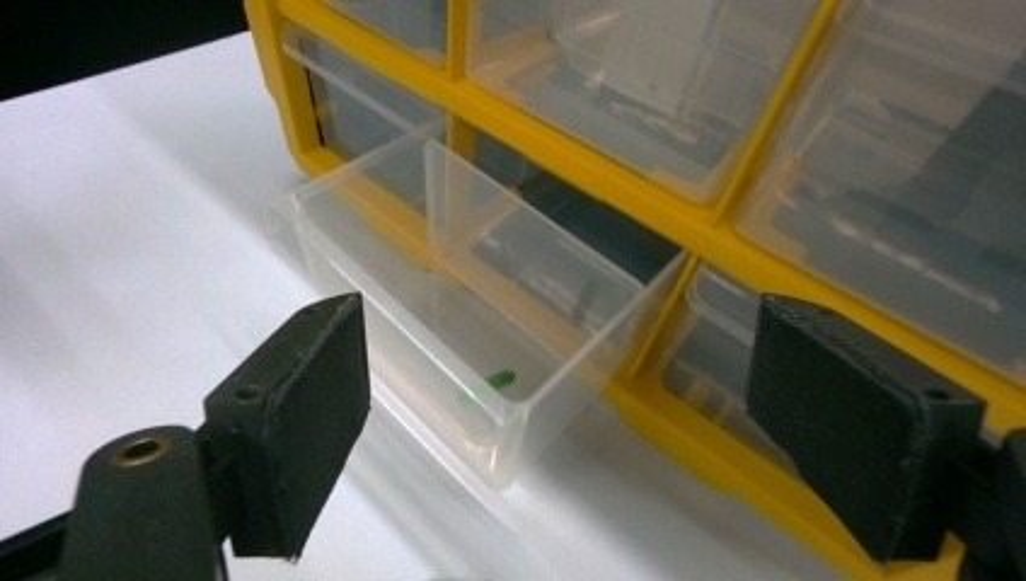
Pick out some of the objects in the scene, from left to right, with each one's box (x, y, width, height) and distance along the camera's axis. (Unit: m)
- yellow drawer cabinet: [247, 0, 779, 579]; 0.138 m
- clear plastic drawer: [271, 136, 411, 351]; 0.286 m
- clear plastic drawer: [286, 24, 157, 136]; 0.279 m
- clear plastic drawer: [469, 0, 349, 201]; 0.164 m
- clear plastic drawer: [658, 264, 136, 206]; 0.216 m
- clear plastic drawer: [743, 0, 283, 385]; 0.135 m

